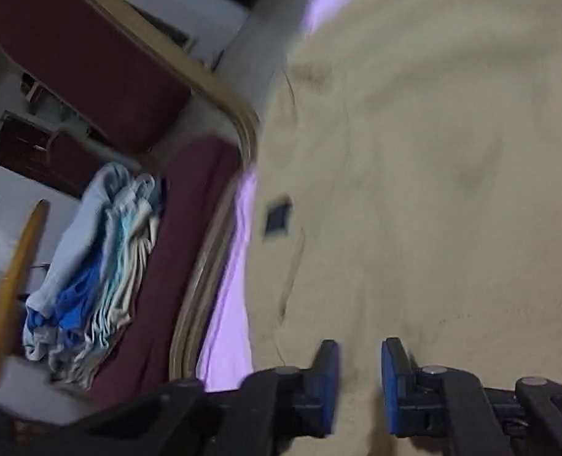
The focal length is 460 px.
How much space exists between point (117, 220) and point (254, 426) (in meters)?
0.492

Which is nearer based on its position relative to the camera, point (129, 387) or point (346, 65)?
point (346, 65)

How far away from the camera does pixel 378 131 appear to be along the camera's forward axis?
0.265m

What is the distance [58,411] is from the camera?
261.7 centimetres

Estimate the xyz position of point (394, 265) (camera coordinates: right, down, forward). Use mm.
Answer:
(54, 18, 213)

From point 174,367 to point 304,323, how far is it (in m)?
0.227

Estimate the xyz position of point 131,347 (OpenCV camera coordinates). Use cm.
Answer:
(-16.1, 12.2, 45.2)

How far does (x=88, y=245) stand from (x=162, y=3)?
11.100 feet

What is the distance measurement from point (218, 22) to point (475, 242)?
3623mm

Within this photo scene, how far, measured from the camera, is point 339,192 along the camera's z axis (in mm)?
279

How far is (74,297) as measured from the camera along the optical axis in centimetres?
46.7

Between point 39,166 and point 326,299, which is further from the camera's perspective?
point 39,166

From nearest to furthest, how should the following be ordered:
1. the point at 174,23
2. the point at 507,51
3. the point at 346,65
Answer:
the point at 507,51
the point at 346,65
the point at 174,23

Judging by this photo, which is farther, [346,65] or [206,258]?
[206,258]

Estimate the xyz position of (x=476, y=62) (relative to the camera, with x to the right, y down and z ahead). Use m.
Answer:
(0.096, -0.086, 0.206)

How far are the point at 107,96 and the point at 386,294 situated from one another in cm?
57.0

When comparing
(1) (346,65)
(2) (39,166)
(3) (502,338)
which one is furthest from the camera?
(2) (39,166)

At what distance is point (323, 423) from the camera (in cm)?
9.1

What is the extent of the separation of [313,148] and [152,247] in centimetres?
26.9

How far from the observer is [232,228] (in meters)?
0.474

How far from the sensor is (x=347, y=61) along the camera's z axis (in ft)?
1.130

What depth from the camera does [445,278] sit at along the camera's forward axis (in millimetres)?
182

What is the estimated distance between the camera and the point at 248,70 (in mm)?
2488
